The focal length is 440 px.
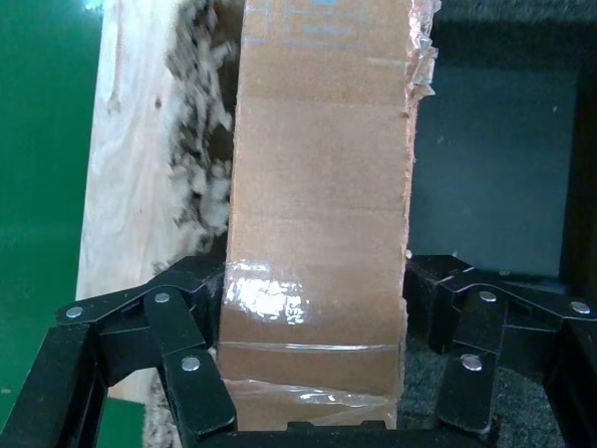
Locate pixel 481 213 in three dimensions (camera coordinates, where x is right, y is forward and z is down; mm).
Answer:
(152, 369, -9)

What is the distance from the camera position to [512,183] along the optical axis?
364 millimetres

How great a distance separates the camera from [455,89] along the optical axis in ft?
1.185

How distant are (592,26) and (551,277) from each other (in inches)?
7.62

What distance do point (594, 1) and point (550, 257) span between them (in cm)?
19.3

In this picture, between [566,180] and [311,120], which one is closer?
[311,120]

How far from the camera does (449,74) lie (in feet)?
1.184

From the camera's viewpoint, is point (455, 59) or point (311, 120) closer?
point (311, 120)

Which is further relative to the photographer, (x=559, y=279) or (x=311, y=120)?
(x=559, y=279)

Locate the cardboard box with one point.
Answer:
[317,179]

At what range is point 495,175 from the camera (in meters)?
0.365

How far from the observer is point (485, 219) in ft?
1.211

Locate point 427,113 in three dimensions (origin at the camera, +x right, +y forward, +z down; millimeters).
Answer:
(106, 364, -92)

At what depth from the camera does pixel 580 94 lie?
1.250 feet

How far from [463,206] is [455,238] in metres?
0.028

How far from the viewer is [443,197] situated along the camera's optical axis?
370mm

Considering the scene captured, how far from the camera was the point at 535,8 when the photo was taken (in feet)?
0.895

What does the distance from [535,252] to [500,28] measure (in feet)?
0.599
